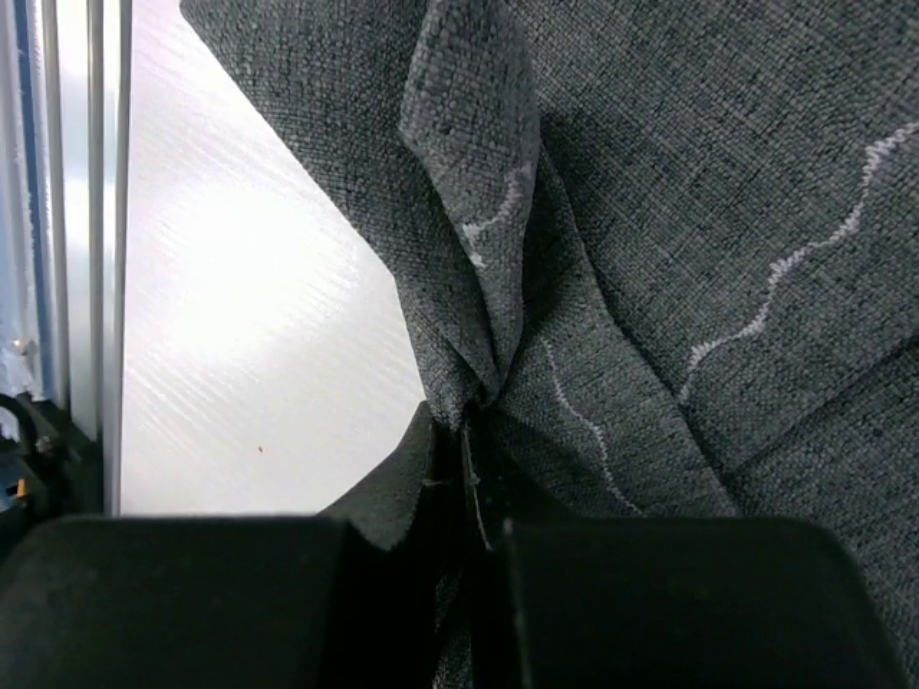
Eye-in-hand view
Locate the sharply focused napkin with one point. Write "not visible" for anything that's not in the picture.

[689, 214]

